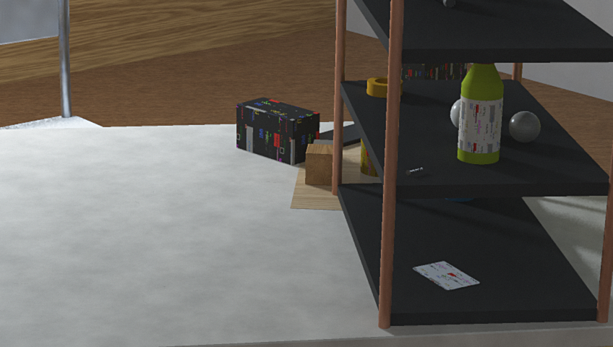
> Order the box located at [276, 129] and the card located at [446, 275] by distance to the camera: which is closest?
The card.
> How much distance separates the camera from pixel [192, 316] in feet? No need to be exact.
Around 6 feet.
> I'd like the distance from the camera to the ball located at [524, 126]. In feet, please. No need to be exact.
Around 6 feet.
> What is the direct line distance between the card located at [446, 275] and the box located at [276, 129] in feet? No need to be exact.
Around 2 feet.
